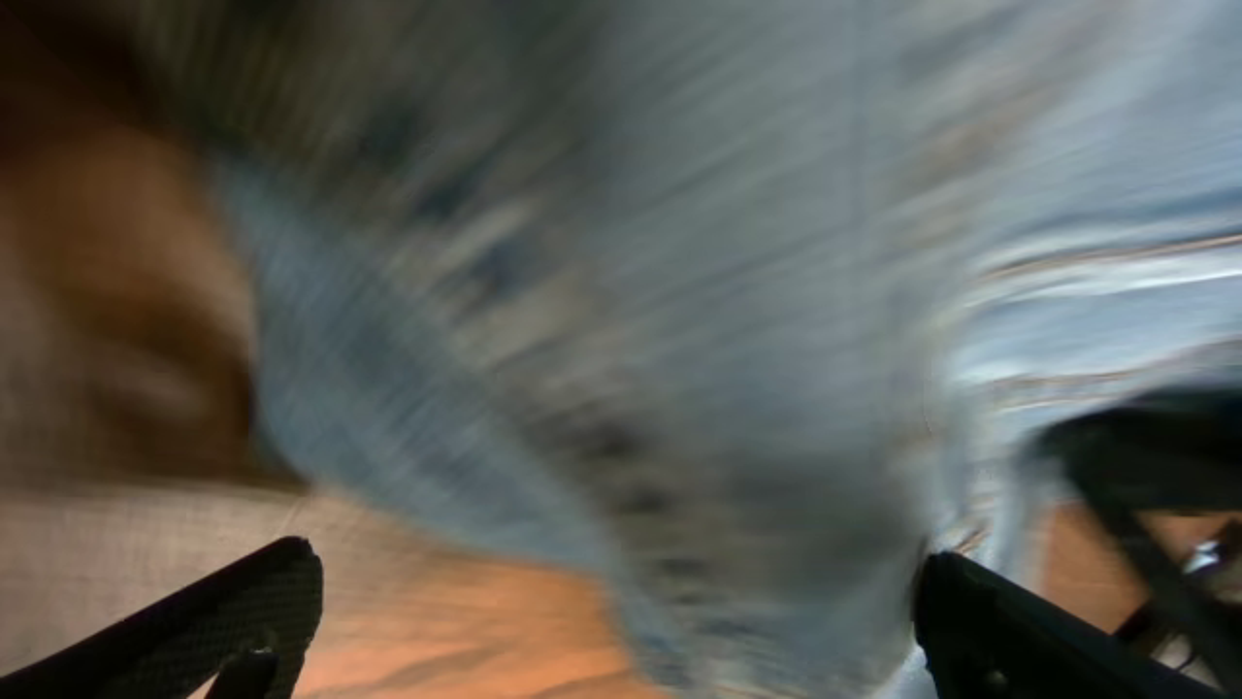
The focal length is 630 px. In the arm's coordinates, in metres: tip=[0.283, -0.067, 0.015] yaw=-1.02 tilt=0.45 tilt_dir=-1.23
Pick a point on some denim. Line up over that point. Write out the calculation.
Denim: at (709, 259)
Going straight down, the gripper lands at: (553, 461)
Error right in the image: about 0.029 m
Error up in the image: about 0.036 m
Image right, in the arm's axes = (cos(yaw), sin(yaw)) = (cos(-1.02), sin(-1.02)) = (0.523, -0.852)
Image up, in the arm's axes = (-sin(yaw), cos(yaw)) = (0.852, 0.523)
Move = error right * image right + error up * image up = 0.029 * (0.523, -0.852) + 0.036 * (0.852, 0.523) = (0.046, -0.006) m
Target = tip + move = (0.283, -0.067) + (0.046, -0.006) = (0.329, -0.073) m
Distance to move = sqrt(0.046^2 + (-0.006)^2) = 0.046 m
Lined up before moving (within 0.02 m)? 0.046 >= 0.02, so no
